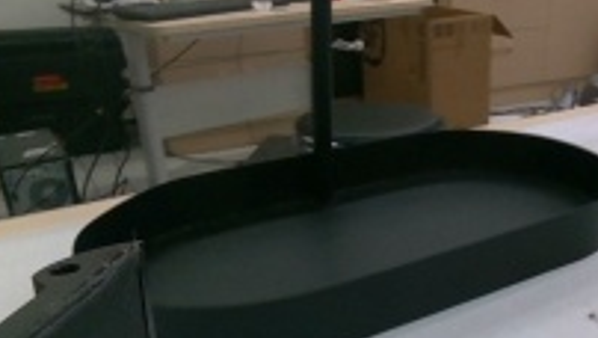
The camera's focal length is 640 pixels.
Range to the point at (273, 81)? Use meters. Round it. about 2.10 meters
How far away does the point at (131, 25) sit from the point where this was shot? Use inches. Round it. about 57 inches
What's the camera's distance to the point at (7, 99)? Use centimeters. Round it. about 265 centimeters
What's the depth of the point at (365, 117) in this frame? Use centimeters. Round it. about 135 centimeters
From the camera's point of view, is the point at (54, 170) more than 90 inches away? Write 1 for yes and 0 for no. 0
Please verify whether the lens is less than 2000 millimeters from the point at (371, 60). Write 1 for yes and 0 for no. 0
